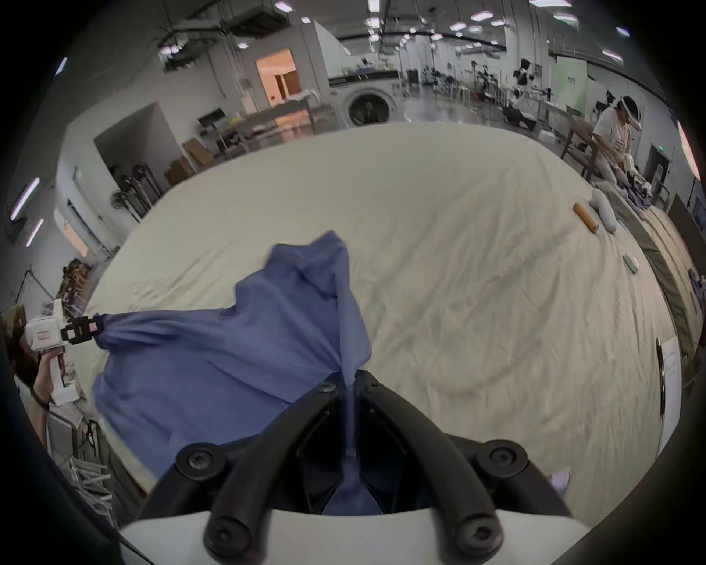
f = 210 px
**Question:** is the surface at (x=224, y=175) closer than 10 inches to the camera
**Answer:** no

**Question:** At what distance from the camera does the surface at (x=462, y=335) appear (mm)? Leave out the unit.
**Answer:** 182

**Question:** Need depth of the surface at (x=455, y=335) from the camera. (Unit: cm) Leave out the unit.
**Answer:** 18

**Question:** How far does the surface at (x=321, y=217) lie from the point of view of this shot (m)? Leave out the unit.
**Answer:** 0.33

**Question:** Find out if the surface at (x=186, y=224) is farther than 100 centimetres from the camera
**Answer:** no

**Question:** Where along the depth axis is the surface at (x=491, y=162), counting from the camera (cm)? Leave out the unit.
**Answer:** 37

